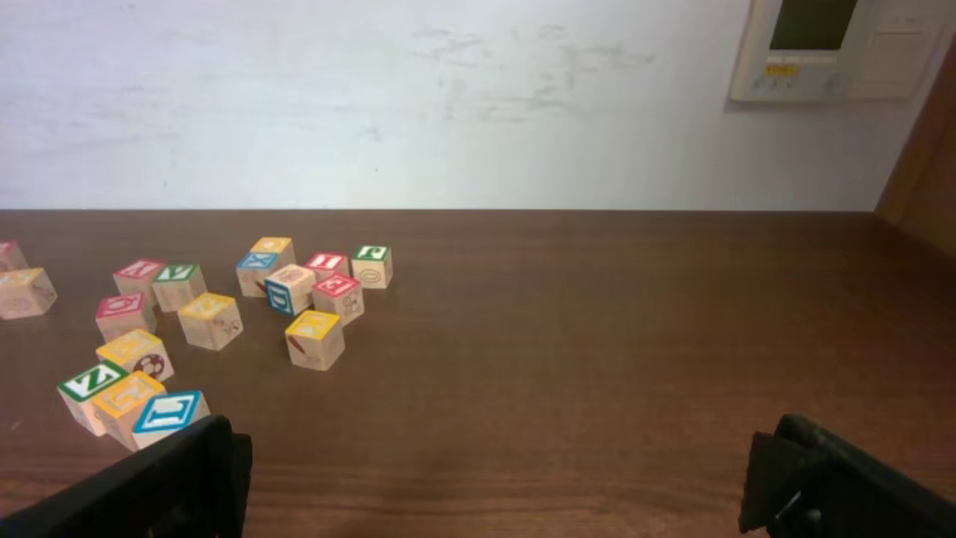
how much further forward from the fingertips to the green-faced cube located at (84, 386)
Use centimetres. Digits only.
16.7

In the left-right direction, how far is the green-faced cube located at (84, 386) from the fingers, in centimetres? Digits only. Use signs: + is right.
-24.3

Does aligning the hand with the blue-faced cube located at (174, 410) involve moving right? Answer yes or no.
no

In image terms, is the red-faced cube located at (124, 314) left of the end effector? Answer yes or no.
yes

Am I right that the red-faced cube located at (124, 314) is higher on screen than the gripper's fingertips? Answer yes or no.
yes

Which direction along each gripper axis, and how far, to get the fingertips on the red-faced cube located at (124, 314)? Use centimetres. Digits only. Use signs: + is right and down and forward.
[-26.8, 11.3, 24.5]

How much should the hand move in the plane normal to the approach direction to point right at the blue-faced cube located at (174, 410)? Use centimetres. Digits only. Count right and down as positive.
[-17.8, 12.3]

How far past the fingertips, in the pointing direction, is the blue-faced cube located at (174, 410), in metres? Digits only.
0.150

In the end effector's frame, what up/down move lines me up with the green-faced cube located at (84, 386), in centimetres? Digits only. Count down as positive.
12.0

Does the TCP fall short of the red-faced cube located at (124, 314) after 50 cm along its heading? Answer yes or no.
no

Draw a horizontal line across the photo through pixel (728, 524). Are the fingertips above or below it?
above

